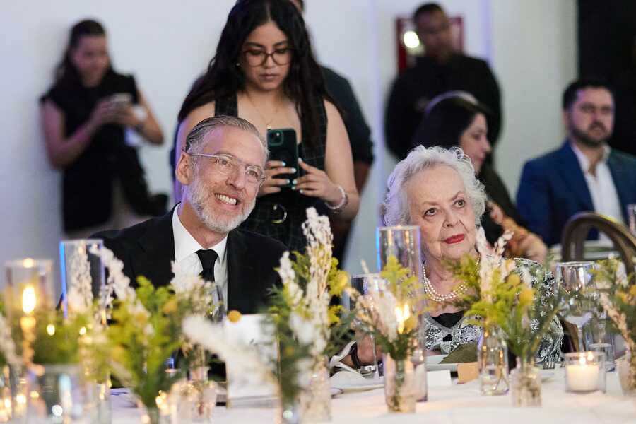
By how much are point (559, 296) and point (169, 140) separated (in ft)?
19.7

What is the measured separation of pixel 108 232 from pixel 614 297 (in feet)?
6.00

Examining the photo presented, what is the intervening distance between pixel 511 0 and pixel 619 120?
3.64 feet

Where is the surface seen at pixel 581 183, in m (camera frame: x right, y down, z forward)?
(1.42, -0.15, 9.47)

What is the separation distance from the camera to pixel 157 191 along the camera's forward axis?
9.50 meters

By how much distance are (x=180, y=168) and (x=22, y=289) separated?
2163mm

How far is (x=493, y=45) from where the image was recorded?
11465 mm

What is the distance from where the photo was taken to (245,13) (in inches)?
231

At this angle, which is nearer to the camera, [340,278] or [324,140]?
[340,278]

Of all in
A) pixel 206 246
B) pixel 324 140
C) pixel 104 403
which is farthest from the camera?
pixel 324 140

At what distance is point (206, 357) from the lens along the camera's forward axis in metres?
3.48

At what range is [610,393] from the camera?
3711 millimetres

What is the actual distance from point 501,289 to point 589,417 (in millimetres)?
364

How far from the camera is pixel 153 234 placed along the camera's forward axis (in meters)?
4.98

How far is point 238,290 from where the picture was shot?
4.84 m

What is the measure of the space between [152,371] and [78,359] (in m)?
0.24

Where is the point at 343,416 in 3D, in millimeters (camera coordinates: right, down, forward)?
(50, 398, 3426)

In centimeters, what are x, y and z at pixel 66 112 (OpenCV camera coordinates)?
(-126, -50, 882)

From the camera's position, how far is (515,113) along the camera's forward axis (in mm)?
11739

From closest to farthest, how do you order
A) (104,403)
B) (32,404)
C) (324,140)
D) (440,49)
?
(32,404)
(104,403)
(324,140)
(440,49)

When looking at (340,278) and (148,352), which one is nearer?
(148,352)

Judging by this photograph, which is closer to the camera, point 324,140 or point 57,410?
point 57,410

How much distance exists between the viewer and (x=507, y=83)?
1162cm
